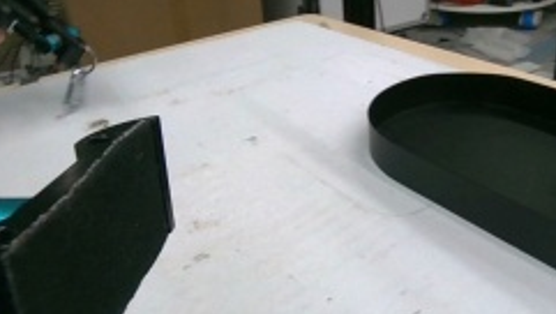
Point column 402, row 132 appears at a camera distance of 0.40 metres.
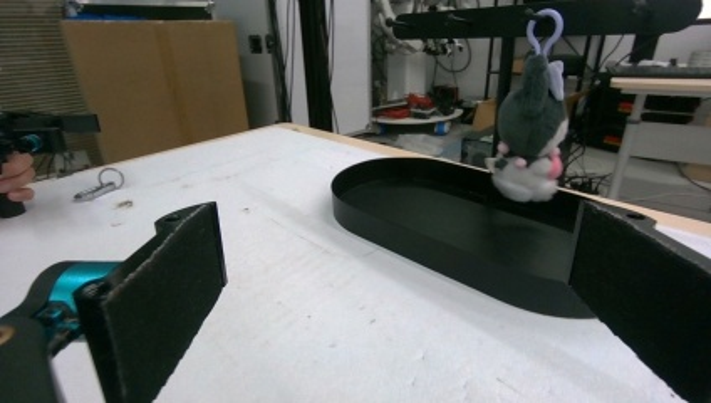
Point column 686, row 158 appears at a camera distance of 1.53 metres.
